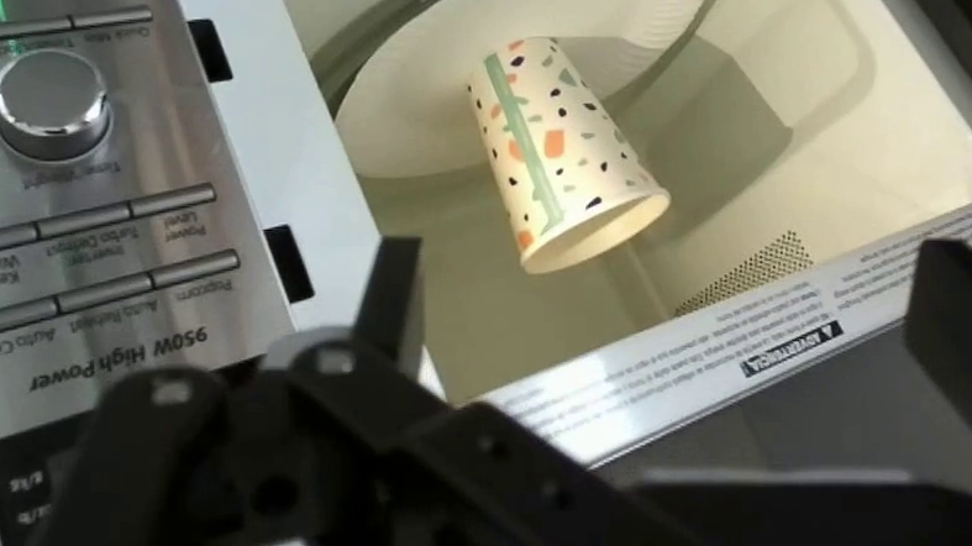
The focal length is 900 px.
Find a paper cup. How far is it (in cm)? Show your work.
Pixel: (561, 141)
Opposite edges: (504, 47), (605, 250)
Apparent size = √((605 − 504)² + (250 − 47)²) = 227 px
Real size ≈ 12.5 cm
Distance from the camera = focal length × real size / apparent size = 900 × 12.5 / 227 = 49.6 cm
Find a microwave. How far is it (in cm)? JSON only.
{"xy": [46, 104], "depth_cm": 24.0}
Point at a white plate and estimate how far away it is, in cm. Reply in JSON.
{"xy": [413, 78], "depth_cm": 48.4}
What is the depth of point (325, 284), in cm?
28.2
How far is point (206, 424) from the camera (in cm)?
10.3
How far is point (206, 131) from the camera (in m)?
0.26
